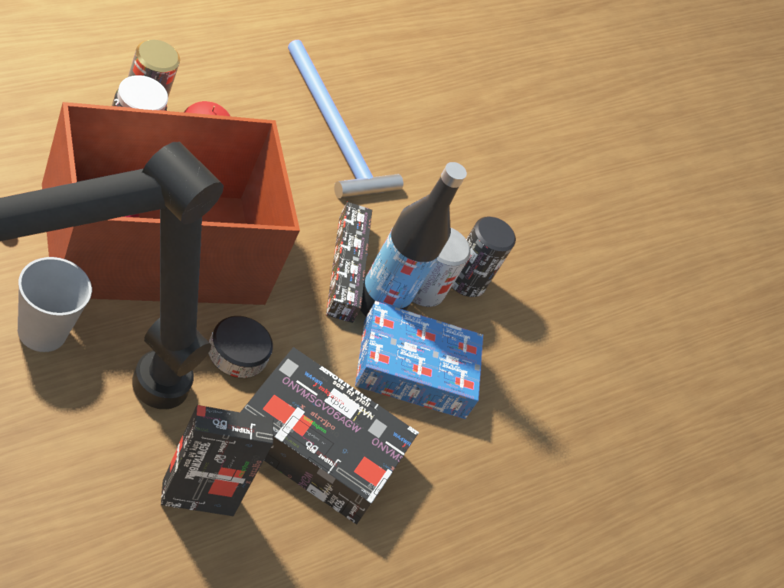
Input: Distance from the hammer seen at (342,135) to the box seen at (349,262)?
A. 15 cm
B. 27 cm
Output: B
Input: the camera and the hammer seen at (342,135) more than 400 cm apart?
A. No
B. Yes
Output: A
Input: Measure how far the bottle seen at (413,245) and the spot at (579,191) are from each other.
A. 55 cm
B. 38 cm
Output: A
